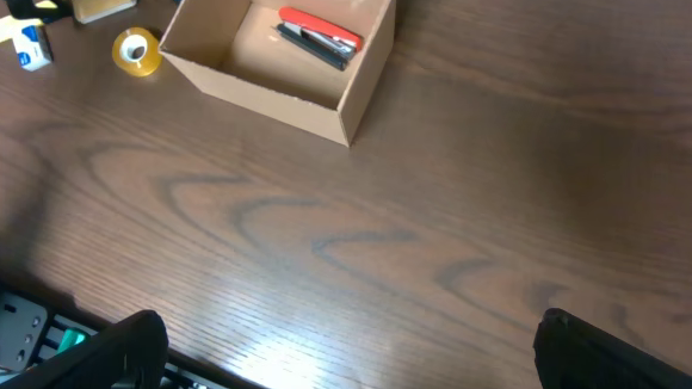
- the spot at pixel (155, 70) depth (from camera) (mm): 476
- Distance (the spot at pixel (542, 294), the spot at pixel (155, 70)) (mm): 510
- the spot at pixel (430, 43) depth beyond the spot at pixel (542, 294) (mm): 59
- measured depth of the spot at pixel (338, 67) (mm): 445
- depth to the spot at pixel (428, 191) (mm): 419
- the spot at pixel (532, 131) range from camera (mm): 420
